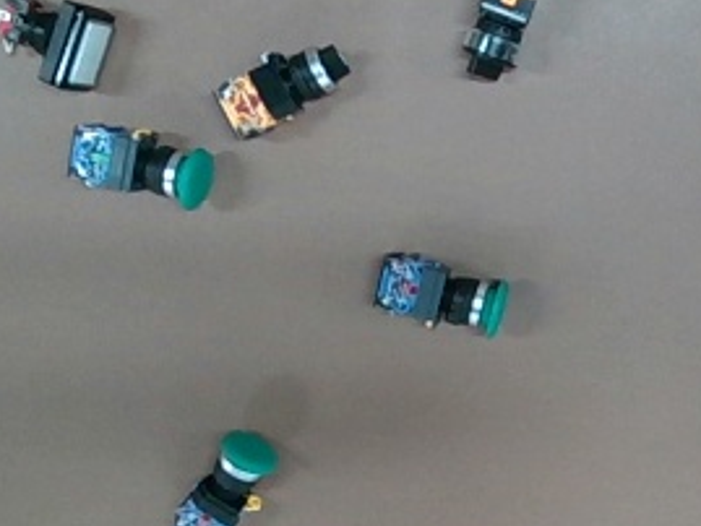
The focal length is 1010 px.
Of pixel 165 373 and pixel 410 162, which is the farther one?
pixel 165 373

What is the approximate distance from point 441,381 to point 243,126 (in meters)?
0.201

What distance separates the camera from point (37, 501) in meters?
0.728

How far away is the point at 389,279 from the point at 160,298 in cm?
15.7

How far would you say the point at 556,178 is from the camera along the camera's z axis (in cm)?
61.9

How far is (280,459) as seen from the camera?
0.688 m

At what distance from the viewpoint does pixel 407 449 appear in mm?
669

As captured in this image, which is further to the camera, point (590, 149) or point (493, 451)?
point (493, 451)

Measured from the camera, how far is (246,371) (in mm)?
681

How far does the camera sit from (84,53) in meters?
0.639

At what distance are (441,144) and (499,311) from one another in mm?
109

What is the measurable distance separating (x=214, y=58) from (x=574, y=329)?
27.9 centimetres

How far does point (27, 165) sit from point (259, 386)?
0.201m

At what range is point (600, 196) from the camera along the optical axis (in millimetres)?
615

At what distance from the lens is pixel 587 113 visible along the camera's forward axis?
0.608 metres

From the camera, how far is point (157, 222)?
26.56 inches

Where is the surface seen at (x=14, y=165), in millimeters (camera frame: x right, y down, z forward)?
(-207, -60, 687)

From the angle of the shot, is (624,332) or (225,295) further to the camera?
(225,295)

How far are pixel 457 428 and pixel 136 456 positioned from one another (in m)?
0.217

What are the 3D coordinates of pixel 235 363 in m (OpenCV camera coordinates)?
(-0.072, 0.066, 0.682)

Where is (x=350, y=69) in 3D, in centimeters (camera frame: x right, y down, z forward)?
(0.2, -11.6, 62.1)
